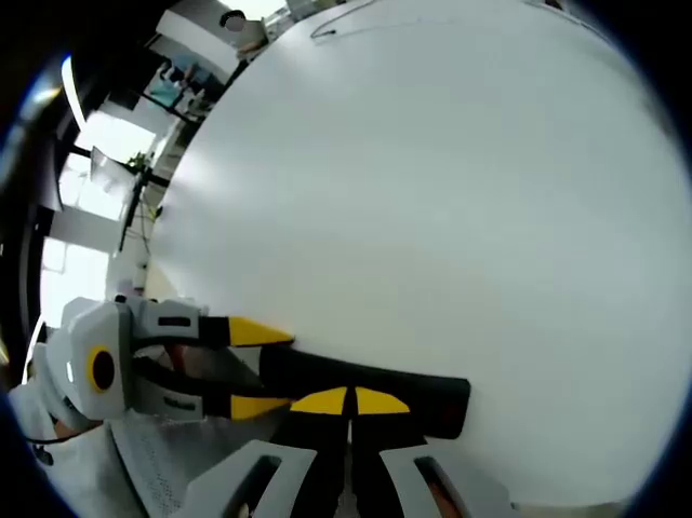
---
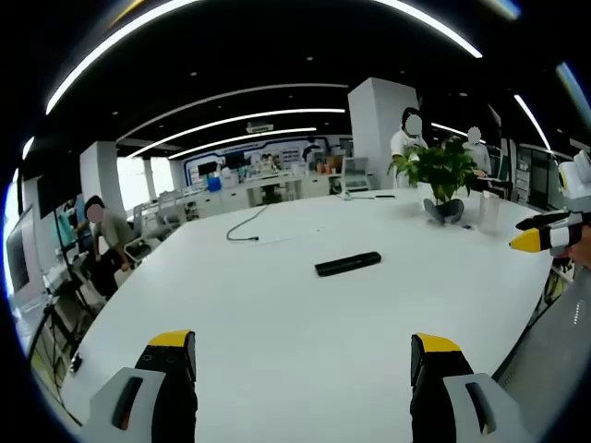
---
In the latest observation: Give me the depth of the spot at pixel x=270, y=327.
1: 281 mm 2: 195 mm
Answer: 1
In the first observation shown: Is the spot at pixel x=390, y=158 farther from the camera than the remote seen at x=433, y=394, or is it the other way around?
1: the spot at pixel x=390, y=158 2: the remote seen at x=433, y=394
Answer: 1
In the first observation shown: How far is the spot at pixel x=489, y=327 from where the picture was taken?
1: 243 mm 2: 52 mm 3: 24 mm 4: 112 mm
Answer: 4
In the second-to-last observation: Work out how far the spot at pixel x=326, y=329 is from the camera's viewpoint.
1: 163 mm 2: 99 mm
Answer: 1
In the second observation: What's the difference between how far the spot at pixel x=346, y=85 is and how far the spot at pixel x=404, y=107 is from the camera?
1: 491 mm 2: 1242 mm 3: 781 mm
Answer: 1
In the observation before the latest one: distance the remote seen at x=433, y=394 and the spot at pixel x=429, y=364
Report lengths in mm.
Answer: 23 mm
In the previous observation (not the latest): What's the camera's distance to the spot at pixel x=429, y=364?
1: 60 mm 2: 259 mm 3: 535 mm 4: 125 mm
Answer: 4
